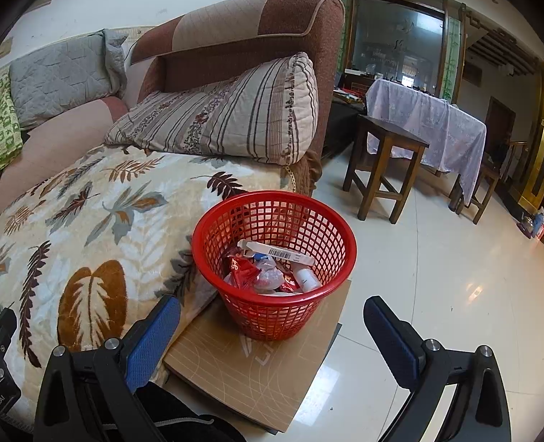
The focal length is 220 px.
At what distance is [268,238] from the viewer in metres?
0.40

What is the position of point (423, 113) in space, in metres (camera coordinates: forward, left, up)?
(1.158, -1.063, 0.780)

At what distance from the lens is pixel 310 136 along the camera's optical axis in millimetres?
478

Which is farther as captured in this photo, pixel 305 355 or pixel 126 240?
pixel 305 355

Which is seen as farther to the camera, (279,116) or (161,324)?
(279,116)

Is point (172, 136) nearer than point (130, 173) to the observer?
No

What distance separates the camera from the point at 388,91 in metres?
1.22

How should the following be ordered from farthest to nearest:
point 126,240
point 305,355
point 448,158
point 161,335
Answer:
point 448,158, point 305,355, point 126,240, point 161,335

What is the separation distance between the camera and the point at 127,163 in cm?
47.1

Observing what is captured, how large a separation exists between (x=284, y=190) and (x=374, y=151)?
1365 mm

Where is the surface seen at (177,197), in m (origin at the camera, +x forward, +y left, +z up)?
(0.351, 0.160, 0.042)

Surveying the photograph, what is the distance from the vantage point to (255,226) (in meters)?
0.38

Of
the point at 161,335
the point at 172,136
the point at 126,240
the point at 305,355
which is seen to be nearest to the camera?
the point at 161,335

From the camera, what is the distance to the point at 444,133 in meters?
1.12

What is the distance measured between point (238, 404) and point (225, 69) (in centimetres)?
89.0

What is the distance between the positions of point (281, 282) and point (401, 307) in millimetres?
636

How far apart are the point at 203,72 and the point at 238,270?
75.8 centimetres

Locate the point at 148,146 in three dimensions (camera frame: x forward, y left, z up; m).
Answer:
(0.555, 0.365, 0.224)

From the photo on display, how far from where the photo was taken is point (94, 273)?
0.695 feet

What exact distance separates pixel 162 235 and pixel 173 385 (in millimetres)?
347

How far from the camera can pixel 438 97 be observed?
186.8 centimetres

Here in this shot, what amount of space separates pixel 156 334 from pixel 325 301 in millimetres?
379

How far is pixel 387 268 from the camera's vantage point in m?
0.82
